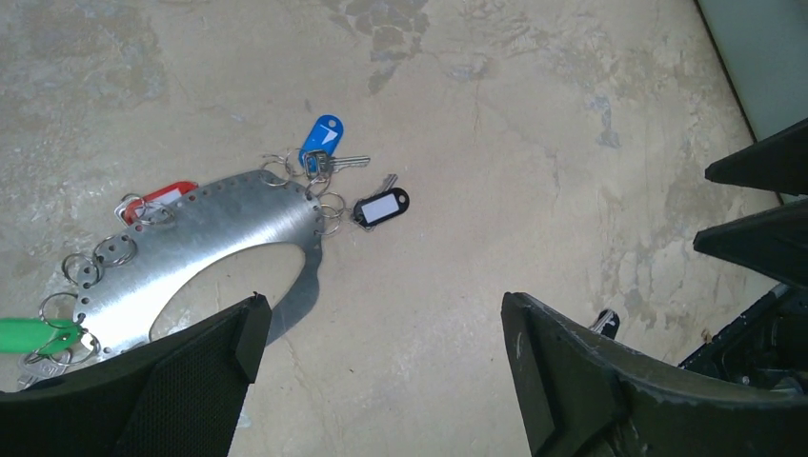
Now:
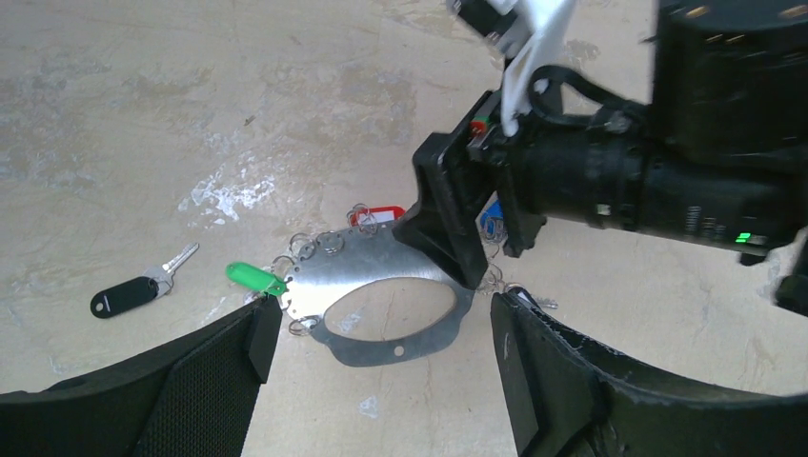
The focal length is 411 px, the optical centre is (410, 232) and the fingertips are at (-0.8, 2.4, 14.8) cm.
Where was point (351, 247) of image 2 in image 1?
[147, 245]
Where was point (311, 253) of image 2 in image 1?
[96, 274]
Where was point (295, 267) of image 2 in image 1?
[81, 298]
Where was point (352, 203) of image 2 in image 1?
[117, 196]
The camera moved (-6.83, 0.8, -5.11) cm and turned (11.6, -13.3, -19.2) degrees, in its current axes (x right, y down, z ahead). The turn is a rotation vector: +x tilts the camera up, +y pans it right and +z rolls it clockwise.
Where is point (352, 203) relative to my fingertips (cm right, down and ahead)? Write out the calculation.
Match in image 1: (117, 196)
Lens distortion: small
Corrected for the turn = (117, 196) rotated by (-11.6, 13.3, 19.2) degrees = (255, 210)
Parallax in x = 255 - 352 = -97 px
Pixels from centre = 255 - 410 = -155 px
Depth = (focal length * move right - pixels from centre * move ahead) / parallax = (411 * (-6.83) - (-155) * (-5.11)) / (-97) = (-2807.13 - 792.05) / (-97) = -3599.18 / (-97) = 37.1 cm
Right of the camera = (x - centre x) * depth / focal length = (352 - 410) * 37.1 / 411 = -5.2 cm
Down from the camera = (y - centre y) * depth / focal length = (203 - 232) * 37.1 / 411 = -2.6 cm
Offset = (right, down, depth) - fingertips = (-5.2, -2.6, 37.1) - (-0.8, 2.4, 14.8) = (-4.4, -5.0, 22.3) cm
Between the fingers? no
